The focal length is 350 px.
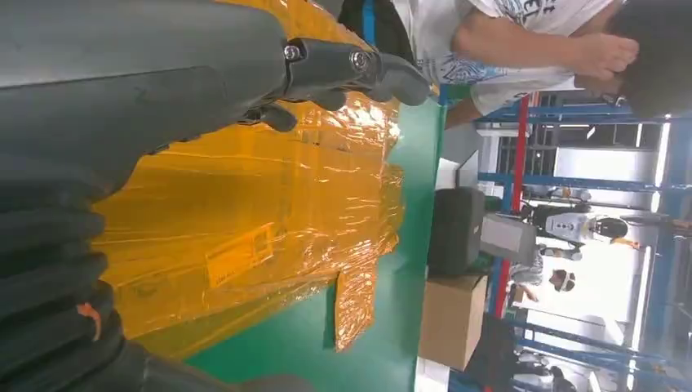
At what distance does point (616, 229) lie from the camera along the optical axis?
2.971 m

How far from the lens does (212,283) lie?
12.01 inches

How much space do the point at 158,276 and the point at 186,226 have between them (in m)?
0.042

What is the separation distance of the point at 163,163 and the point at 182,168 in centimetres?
1.6

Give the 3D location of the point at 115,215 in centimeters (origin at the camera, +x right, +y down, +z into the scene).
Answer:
(-15.4, 1.1, 22.6)

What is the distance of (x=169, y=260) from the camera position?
0.265m

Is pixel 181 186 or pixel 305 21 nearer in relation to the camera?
pixel 181 186

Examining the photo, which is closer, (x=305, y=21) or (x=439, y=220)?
(x=305, y=21)

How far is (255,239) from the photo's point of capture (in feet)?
1.131

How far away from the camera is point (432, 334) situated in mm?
936

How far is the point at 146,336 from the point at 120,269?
6.1cm

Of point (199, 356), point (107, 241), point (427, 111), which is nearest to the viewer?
point (107, 241)

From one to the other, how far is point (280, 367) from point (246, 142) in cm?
27.0

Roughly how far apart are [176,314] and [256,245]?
0.095m

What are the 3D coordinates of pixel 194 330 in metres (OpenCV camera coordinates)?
(-0.135, 0.114, 0.299)

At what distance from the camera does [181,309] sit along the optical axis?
281 mm

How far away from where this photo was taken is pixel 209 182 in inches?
11.32

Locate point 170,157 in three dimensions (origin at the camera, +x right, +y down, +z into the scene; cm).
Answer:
(-13.3, -3.0, 25.6)

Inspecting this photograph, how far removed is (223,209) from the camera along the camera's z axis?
1.001 ft

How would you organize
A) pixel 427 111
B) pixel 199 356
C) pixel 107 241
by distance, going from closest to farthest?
pixel 107 241 → pixel 199 356 → pixel 427 111

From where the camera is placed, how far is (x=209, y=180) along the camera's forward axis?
28.7 cm

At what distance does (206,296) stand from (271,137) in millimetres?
159
